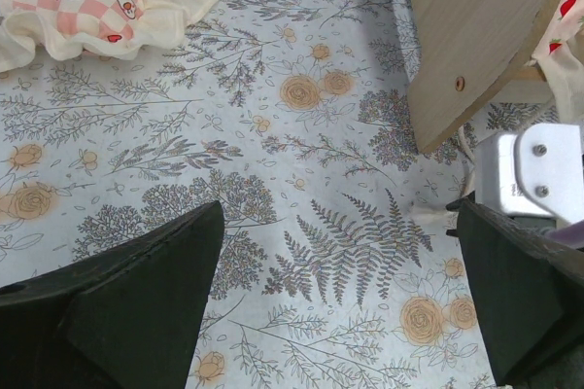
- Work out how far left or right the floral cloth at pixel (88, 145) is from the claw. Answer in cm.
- Left by 21.2 cm.
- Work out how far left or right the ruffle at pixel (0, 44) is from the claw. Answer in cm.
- Left by 25.5 cm.
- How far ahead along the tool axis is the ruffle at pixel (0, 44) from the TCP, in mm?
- About 181 mm.
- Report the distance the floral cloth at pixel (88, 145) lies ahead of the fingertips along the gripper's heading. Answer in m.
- About 0.149 m.
